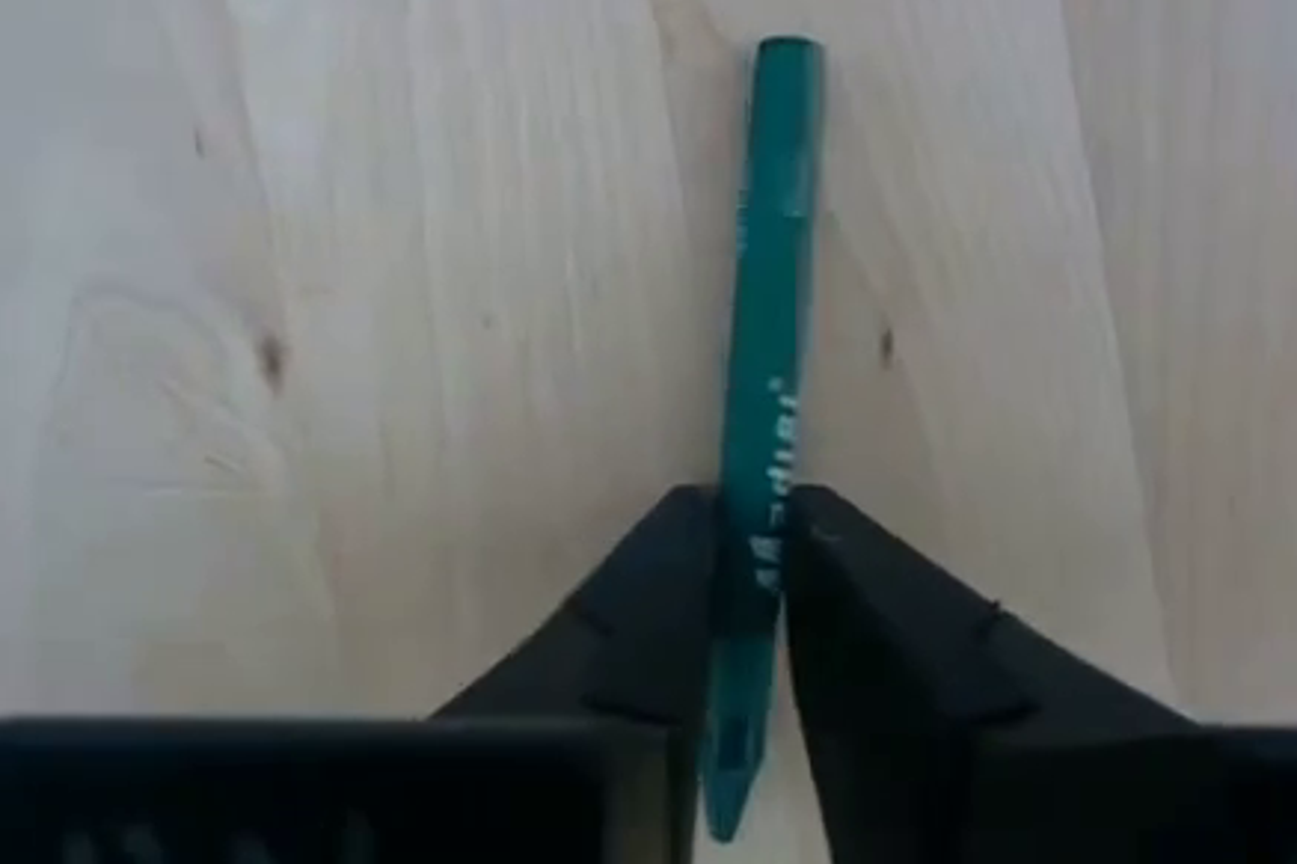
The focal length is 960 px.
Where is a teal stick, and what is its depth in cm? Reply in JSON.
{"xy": [787, 69], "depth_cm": 9.9}
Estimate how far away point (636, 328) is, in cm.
10.5
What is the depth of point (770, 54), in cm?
9.9
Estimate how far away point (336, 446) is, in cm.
10.4
